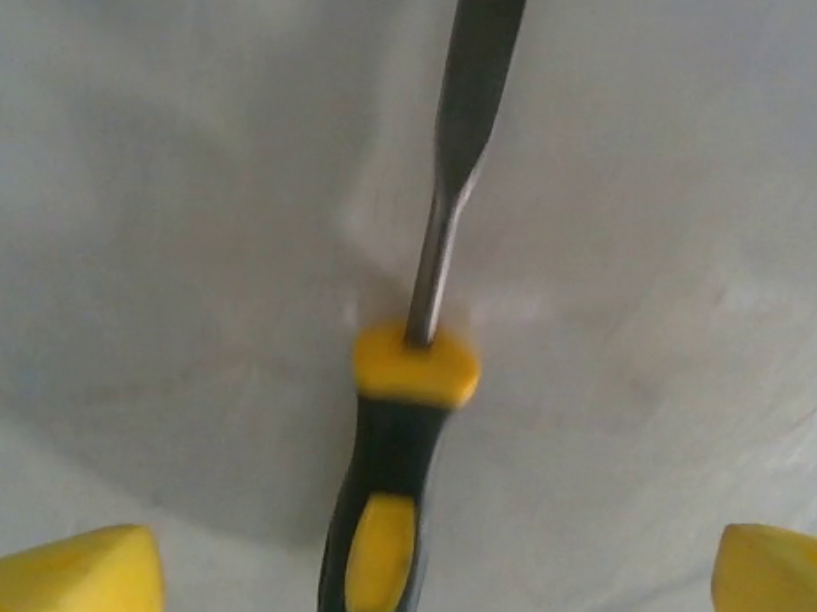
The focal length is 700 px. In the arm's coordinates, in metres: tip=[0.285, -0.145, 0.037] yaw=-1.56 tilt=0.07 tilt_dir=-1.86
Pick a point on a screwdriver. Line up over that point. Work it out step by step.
Screwdriver: pixel (400, 494)
Spot straight below the gripper: (434, 525)
Error right in the image ~ -0.005 m
Error up in the image ~ 0.005 m
Image right, in the arm's axes = (cos(yaw), sin(yaw)) = (cos(-1.56), sin(-1.56)) = (0.011, -1.000)
Image up, in the arm's axes = (-sin(yaw), cos(yaw)) = (1.000, 0.011)
Move = error right * image right + error up * image up = -0.005 * (0.011, -1.000) + 0.005 * (1.000, 0.011) = (0.005, 0.005) m
New position = tip + move = (0.285, -0.145) + (0.005, 0.005) = (0.290, -0.140) m
Length of the move = sqrt(0.005**2 + 0.005**2) = 0.007 m
Lined up before moving (within 0.02 m)? 0.007 < 0.02, so yes
